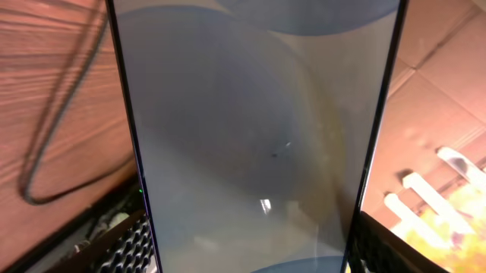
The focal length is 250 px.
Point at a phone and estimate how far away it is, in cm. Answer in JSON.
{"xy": [255, 76], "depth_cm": 6.9}
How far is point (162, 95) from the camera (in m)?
0.072
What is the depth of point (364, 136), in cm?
7.4
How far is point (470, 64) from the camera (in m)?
0.737
